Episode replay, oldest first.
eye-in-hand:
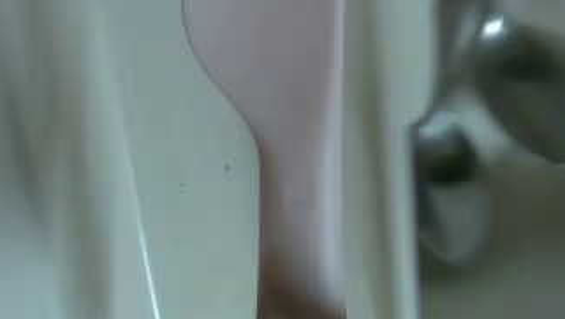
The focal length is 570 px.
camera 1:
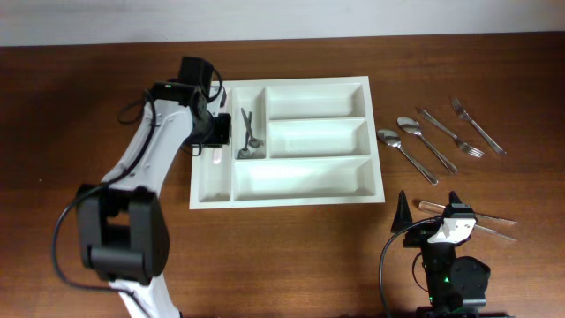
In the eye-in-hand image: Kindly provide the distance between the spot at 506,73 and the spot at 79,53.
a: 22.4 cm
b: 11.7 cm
b
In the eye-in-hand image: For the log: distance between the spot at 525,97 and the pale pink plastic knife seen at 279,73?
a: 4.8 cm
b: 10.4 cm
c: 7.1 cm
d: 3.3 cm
b
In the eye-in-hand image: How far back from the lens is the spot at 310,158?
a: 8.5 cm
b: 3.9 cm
a
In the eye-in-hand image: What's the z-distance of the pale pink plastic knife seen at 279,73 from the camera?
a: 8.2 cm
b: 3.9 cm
a
